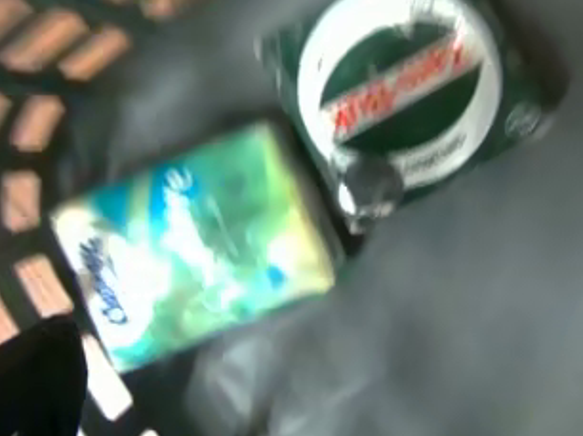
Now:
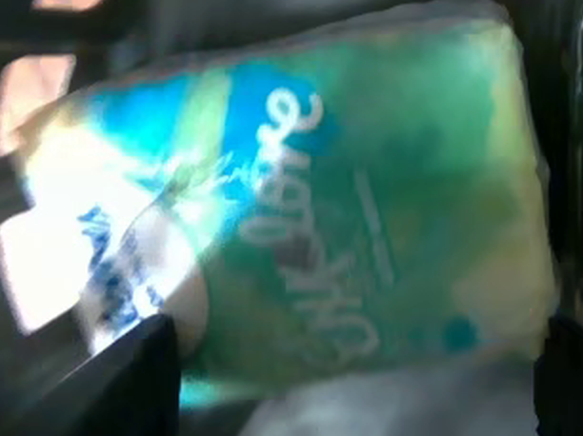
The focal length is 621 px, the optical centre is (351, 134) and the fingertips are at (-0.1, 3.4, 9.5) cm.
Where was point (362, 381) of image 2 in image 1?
[253, 324]
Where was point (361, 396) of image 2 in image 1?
[255, 330]
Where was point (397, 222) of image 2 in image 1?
[234, 222]
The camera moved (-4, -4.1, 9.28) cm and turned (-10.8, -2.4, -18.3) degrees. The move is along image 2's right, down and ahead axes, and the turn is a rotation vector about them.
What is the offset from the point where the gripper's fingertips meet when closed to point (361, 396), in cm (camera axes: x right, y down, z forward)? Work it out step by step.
Same point in image 1: (255, 330)
Lens distortion: small
Without the rotation = (255, 330) rotated by (10.8, 2.4, 18.3) degrees = (248, 174)
Disparity in y = 174 - 396 = -222 px
Pixels from centre = 174 - 134 = 40 px
Depth = (focal length * move down - pixels from centre * move ahead) / disparity = (621 * (-4.1) - 40 * 9.28) / (-222) = (-2546.1 - 371.2) / (-222) = -2917.3 / (-222) = 13.1 cm
Right of the camera = (x - centre x) * depth / focal length = (361 - 351) * 13.1 / 621 = 0.2 cm
Down from the camera = (y - centre y) * depth / focal length = (396 - 134) * 13.1 / 621 = 5.5 cm
From the fingertips = (right, down, depth) - fingertips = (0.2, 5.5, 13.1) - (-0.1, 3.4, 9.5) = (0.3, 2.1, 3.6) cm
If I closed now, would that point be between the fingertips? no
